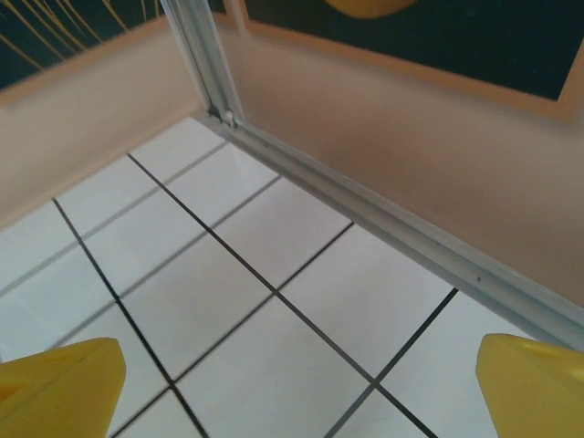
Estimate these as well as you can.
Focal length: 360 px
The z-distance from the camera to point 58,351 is 82 mm.
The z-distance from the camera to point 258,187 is 373 mm.
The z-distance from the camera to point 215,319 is 282 mm.
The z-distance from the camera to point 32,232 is 391 mm.
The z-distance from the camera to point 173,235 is 350 mm.
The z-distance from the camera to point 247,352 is 260 mm.
